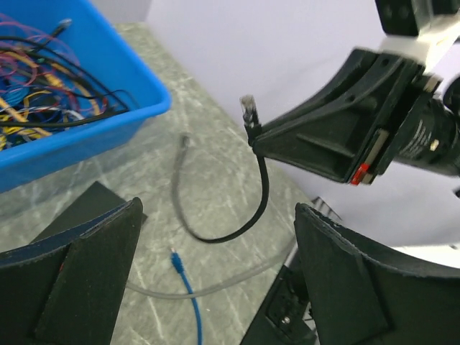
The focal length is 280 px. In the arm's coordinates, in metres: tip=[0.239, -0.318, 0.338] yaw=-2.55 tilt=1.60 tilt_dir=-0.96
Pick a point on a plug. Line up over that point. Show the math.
Plug: pixel (174, 257)
Going straight down, the gripper lands at: (94, 328)
Offset right in the image ≈ 0.089 m
Offset up in the image ≈ 0.114 m
Image right, in the arm's axes = (cos(yaw), sin(yaw)) = (cos(-2.55), sin(-2.55)) = (-0.830, -0.558)
Image up, in the arm's axes = (-sin(yaw), cos(yaw)) = (0.558, -0.830)
Move = offset right * image right + offset up * image up = 0.089 * (-0.830, -0.558) + 0.114 * (0.558, -0.830) = (-0.010, -0.144) m
Target = tip + move = (0.239, -0.318) + (-0.010, -0.144) = (0.229, -0.462) m
Distance to move = sqrt((-0.010)^2 + (-0.144)^2) = 0.144 m
Already lined up (within 0.02 m)? 0.144 >= 0.02, so no
